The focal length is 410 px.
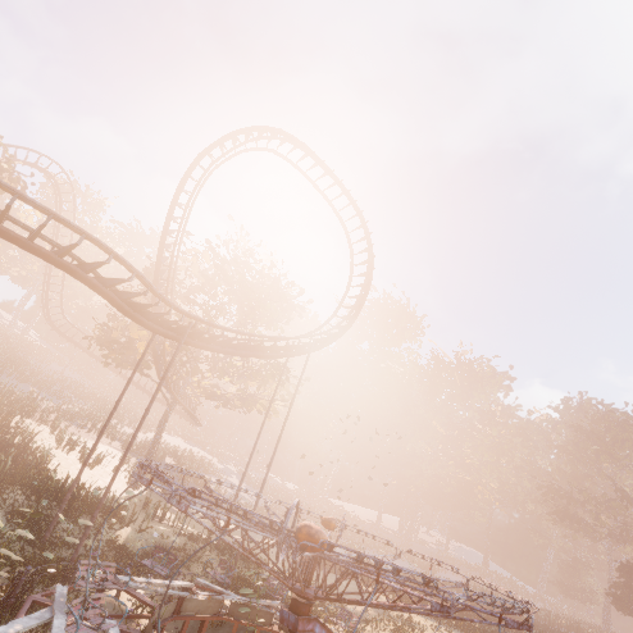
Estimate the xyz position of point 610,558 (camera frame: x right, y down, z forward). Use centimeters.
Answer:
(3696, 3026, 5208)

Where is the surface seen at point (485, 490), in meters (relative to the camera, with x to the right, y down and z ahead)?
(32.05, 32.86, 78.60)

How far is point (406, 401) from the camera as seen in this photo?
73935mm

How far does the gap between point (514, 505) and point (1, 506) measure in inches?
3380

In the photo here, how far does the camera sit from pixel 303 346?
24.0 metres

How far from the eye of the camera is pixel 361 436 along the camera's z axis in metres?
67.7

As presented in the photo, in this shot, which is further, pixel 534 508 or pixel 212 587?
pixel 534 508

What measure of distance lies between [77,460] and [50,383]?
2268cm

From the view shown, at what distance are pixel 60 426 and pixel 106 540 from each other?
20.4m

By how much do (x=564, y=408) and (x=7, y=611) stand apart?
85.6 meters

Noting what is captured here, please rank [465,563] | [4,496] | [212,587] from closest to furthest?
[212,587], [4,496], [465,563]

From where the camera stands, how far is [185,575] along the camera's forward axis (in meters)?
17.0

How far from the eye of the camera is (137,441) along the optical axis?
41518 millimetres

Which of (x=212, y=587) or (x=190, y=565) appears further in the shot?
(x=190, y=565)

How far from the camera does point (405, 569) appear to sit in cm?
644

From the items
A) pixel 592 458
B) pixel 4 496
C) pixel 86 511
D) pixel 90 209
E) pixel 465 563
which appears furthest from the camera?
pixel 465 563

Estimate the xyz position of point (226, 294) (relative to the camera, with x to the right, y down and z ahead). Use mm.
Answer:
(-6925, -1758, 31616)

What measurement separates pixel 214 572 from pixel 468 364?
69.7 meters

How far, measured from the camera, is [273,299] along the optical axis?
113 feet

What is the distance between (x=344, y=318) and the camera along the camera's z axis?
24983 millimetres

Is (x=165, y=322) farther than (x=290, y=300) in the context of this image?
No

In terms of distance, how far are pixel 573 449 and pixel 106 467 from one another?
60.1 meters

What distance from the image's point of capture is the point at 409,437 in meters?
64.3
